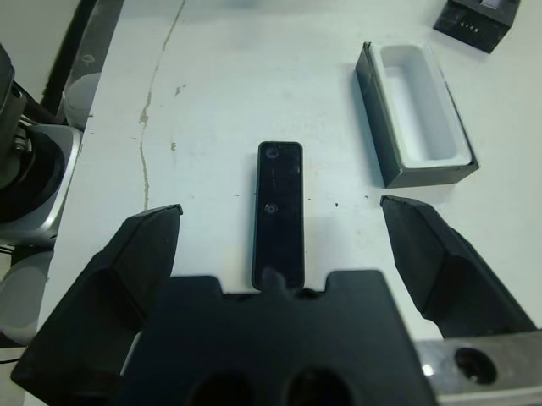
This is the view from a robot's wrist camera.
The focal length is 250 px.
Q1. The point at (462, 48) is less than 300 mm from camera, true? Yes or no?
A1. yes

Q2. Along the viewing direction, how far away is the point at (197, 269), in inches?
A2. Estimated at 5.7 in.

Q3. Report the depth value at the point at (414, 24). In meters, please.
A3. It's roughly 0.217 m from the lens.

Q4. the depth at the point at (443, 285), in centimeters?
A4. It's about 7.9 cm away.

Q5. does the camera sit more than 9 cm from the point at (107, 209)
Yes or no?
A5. yes

